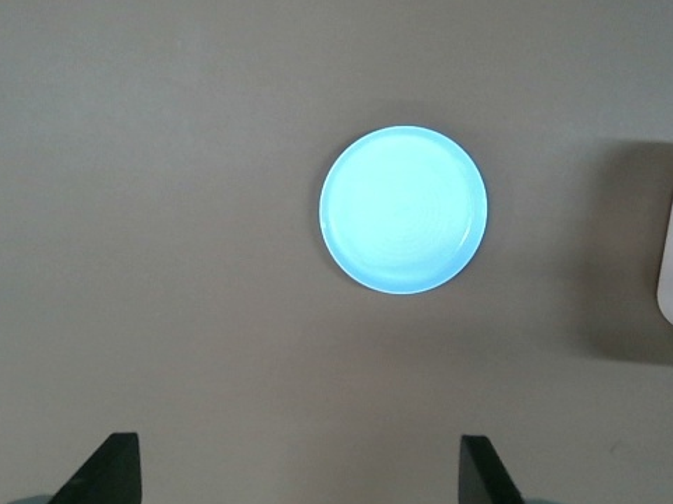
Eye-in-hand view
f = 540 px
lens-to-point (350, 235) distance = 618 mm
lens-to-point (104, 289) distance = 627 mm
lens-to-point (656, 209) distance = 623 mm
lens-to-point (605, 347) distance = 643 mm
